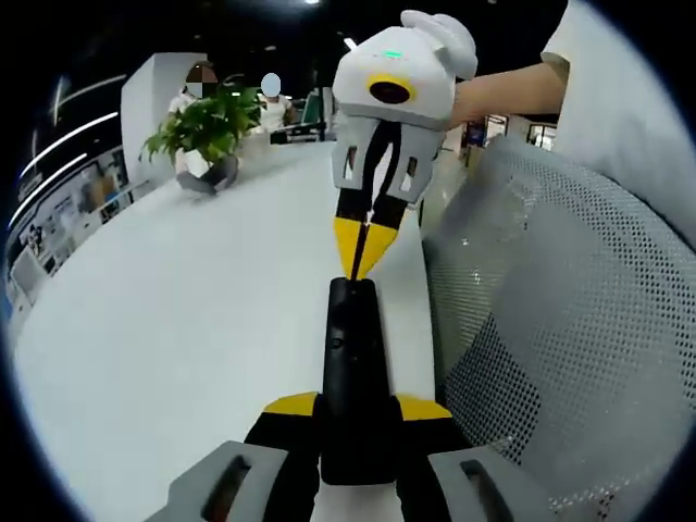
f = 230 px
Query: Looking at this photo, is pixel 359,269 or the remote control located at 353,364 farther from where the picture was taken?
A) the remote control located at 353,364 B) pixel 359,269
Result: B)
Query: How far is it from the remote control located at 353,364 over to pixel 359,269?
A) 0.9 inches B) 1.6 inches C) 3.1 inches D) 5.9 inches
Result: C)
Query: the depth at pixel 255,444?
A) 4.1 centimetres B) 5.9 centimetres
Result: B)
